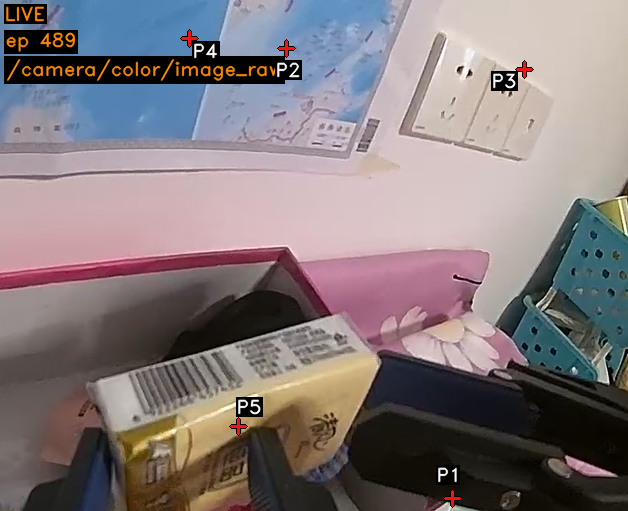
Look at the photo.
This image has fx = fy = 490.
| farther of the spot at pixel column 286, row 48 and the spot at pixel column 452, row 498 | the spot at pixel column 286, row 48 |
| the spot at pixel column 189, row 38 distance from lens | 22.7 centimetres |
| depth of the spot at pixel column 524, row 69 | 43.4 centimetres |
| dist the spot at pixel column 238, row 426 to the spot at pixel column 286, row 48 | 22.5 centimetres |
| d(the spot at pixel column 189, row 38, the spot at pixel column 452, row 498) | 22.7 centimetres |
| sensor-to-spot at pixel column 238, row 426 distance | 11.0 centimetres |
